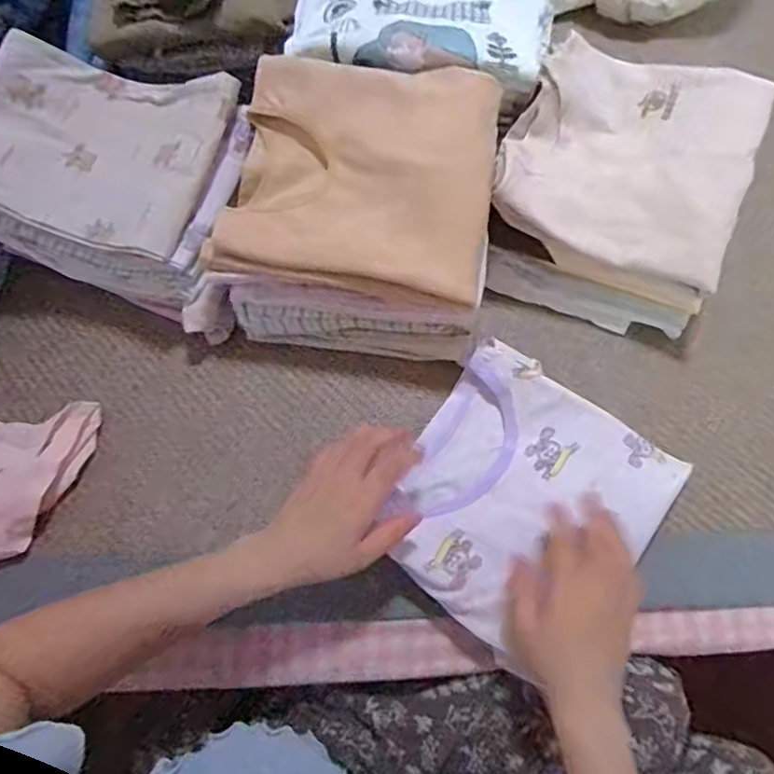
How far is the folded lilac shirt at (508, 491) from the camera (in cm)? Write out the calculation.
Edge pixels: (593, 403), (450, 616)
True span ≈ 21.7 cm
Span in the image = √((593 − 450)² + (616 − 403)²) = 257 px
Focal length ≈ 610 px
Depth = focal length × true span ÷ span in the image = 610 × 21.7 ÷ 257 = 51.5 cm
